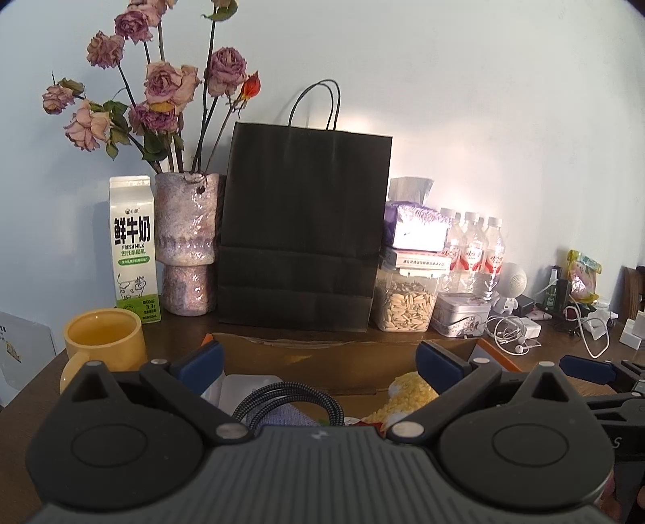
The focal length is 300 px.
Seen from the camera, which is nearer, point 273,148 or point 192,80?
point 192,80

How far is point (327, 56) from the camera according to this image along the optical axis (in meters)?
0.483

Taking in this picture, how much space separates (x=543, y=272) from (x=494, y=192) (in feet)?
0.946

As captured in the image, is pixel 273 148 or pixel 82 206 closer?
pixel 273 148

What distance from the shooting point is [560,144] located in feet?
1.867

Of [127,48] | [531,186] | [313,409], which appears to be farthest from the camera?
[531,186]

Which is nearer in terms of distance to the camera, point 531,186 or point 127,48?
point 127,48

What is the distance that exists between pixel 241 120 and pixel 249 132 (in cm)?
10.4

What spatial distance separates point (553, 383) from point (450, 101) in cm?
63.6

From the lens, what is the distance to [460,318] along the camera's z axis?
0.499 metres

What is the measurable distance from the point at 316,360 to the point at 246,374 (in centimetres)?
8.0

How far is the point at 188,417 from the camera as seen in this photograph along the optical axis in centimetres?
6.2

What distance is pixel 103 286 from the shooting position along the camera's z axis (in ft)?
1.834

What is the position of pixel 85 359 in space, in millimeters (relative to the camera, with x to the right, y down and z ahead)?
(-218, 83, 207)

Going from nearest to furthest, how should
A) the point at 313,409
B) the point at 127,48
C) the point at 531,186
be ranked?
the point at 313,409
the point at 127,48
the point at 531,186

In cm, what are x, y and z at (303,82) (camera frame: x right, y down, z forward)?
(-3.2, -35.6, 49.5)

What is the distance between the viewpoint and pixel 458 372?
9.8 centimetres

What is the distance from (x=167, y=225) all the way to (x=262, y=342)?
25.8cm

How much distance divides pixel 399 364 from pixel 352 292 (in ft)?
0.576

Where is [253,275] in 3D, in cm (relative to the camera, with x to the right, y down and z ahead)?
(-10.7, 1.0, 47.3)

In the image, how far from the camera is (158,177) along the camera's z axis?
41.3 cm

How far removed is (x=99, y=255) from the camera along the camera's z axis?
1.776 ft

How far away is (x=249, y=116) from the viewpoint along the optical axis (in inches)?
19.74
